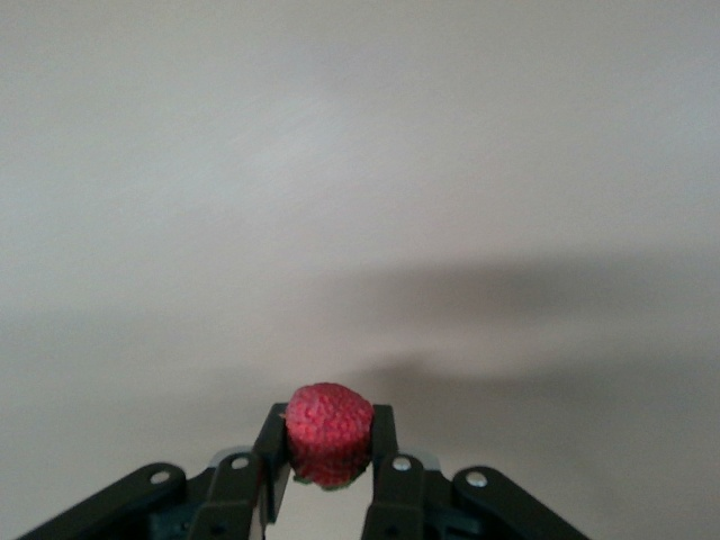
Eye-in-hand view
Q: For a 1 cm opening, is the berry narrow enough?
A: no
